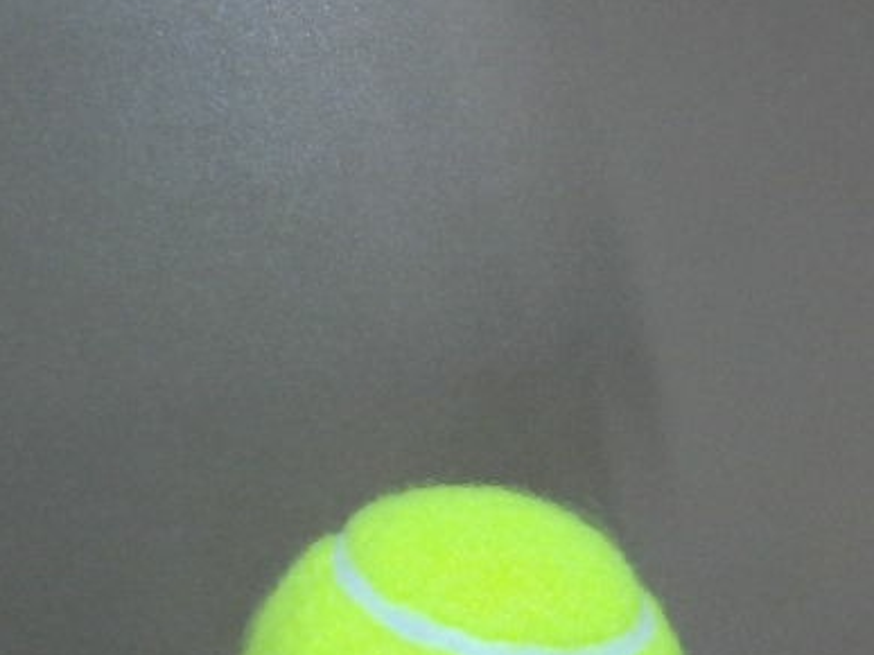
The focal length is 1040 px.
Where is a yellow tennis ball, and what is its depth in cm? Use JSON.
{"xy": [547, 610], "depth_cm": 14.7}
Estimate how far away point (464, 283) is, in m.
0.213
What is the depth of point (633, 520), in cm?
20.7
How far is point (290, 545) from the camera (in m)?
0.197
